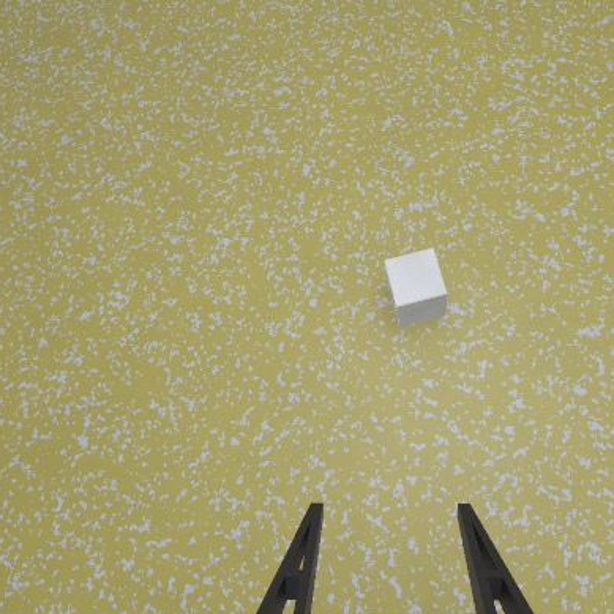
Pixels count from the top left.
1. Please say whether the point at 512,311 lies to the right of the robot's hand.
yes
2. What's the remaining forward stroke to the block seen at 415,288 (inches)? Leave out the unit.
7.9
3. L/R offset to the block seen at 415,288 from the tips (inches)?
0.9 right
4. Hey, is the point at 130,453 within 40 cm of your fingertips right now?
yes
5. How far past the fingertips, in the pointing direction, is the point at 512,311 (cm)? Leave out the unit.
22.5
